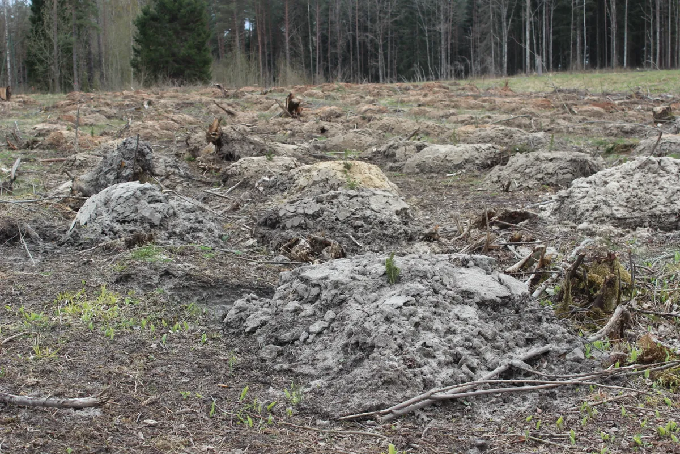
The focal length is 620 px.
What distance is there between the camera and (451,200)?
692 cm

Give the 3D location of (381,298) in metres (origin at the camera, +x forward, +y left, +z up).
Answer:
(3.16, -0.21, -0.36)

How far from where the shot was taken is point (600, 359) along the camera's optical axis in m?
3.02

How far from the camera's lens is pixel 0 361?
9.61 ft

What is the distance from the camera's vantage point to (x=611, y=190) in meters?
5.76

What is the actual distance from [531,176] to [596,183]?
152 cm

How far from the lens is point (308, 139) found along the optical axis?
10539 mm

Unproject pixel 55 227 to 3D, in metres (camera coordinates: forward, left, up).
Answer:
(5.43, 2.49, -0.01)

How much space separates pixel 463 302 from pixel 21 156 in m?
8.07

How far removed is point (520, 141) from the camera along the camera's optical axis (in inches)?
365

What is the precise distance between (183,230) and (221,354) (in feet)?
6.74

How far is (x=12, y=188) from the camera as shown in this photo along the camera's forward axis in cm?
680

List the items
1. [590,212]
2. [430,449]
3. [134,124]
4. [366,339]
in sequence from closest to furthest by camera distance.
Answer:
[430,449] → [366,339] → [590,212] → [134,124]

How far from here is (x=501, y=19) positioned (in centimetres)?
4519

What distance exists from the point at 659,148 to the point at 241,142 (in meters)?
5.49

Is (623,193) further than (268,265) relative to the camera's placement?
Yes

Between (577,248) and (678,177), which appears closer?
(577,248)

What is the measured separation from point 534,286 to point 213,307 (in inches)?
78.9

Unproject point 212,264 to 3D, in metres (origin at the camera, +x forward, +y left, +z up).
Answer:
(4.43, 0.91, -0.26)

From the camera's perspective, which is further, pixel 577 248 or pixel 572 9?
pixel 572 9

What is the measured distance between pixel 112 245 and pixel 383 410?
2.91 metres

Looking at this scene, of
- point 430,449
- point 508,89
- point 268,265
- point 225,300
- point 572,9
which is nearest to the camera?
point 430,449

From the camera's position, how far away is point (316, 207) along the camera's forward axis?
5.51 m
